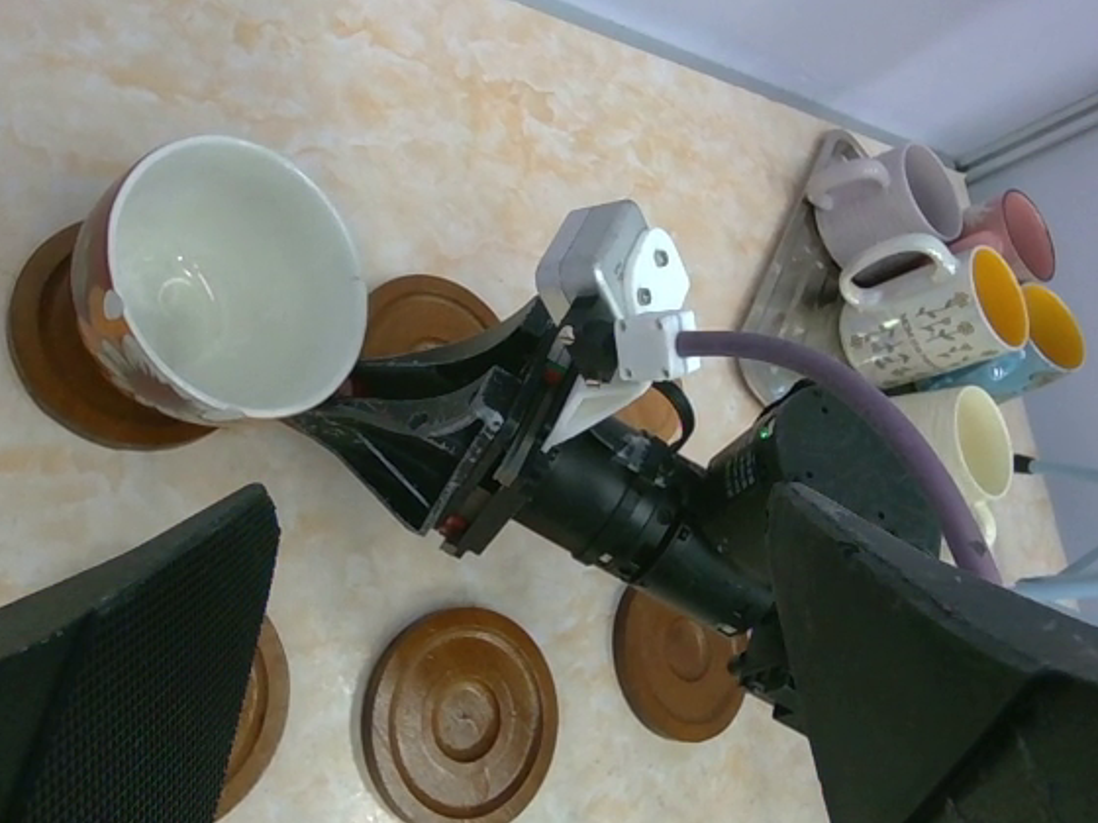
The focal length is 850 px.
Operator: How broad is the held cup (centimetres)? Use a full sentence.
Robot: The breadth of the held cup is about 11.2 cm.
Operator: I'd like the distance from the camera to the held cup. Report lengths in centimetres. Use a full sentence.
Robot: Measured from the camera, the held cup is 38.2 cm away.
